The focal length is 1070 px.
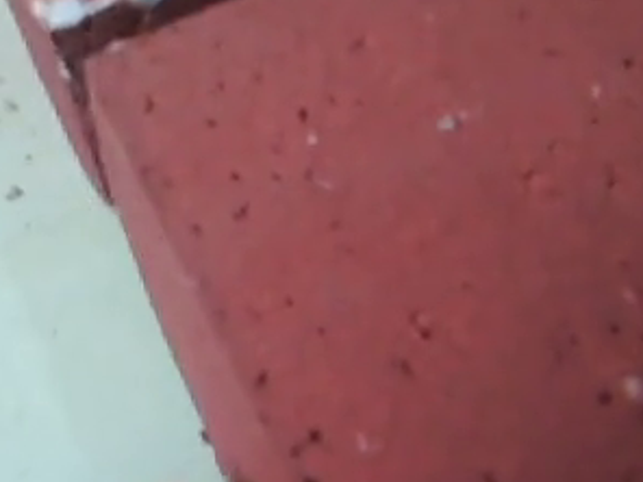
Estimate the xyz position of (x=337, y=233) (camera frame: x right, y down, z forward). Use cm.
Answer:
(0.2, -0.1, 11.1)

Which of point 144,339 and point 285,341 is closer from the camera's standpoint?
point 285,341

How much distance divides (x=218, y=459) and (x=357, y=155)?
0.057m

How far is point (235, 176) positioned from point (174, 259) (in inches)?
0.44

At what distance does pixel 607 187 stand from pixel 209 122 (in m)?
0.042

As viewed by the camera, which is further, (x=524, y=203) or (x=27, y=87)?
(x=27, y=87)

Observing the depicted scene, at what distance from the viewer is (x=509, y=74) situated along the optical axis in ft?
0.394

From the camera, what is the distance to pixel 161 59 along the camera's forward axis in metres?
0.125

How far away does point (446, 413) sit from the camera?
10.1 cm

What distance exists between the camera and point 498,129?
0.116 meters

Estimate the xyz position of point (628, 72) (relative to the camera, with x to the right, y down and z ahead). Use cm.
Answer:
(3.2, -1.8, 12.0)

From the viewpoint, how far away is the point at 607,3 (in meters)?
0.125

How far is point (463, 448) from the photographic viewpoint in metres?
0.099

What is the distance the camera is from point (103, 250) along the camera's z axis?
0.550 ft

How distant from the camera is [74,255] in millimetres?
167

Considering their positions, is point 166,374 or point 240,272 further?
point 166,374

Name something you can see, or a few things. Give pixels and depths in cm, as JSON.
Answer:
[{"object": "flat brick", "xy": [524, 315], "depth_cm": 10.6}]
